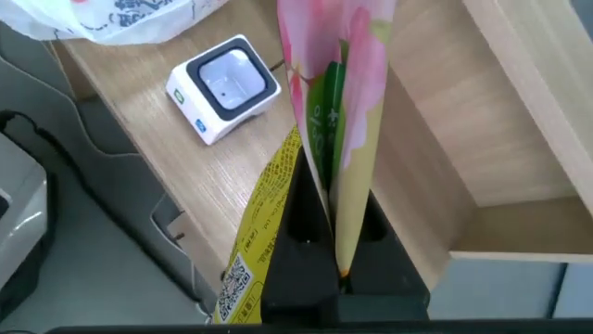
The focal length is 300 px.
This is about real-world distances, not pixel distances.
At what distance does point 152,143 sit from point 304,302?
1.254 ft

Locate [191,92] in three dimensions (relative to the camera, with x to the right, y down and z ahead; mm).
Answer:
(-125, -91, 369)

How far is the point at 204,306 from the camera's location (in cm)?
104.3

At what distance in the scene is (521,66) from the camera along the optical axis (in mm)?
314

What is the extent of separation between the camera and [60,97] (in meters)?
0.975

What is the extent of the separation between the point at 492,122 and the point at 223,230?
519mm

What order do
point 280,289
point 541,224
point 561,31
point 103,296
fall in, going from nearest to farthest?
1. point 280,289
2. point 561,31
3. point 541,224
4. point 103,296

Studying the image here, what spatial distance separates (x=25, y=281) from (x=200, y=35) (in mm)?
902

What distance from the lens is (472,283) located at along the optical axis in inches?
63.52

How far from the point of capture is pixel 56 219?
0.923m

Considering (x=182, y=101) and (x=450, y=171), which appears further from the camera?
(x=450, y=171)

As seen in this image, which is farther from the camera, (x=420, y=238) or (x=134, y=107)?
(x=420, y=238)

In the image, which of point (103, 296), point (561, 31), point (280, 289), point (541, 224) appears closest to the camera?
point (280, 289)

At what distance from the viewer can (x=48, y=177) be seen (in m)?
0.926

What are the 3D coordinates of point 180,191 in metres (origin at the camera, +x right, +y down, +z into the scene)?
(-0.148, 0.032, 0.394)

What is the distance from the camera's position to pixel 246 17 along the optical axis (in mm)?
490

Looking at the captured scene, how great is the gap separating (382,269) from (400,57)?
626 mm

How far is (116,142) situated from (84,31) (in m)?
0.821

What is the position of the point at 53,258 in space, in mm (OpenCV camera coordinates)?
(-725, 276, 905)

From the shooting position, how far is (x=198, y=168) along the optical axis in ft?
1.346

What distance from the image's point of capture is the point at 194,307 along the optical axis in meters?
1.030

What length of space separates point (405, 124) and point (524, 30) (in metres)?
0.299

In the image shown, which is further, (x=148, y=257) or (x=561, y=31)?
(x=148, y=257)
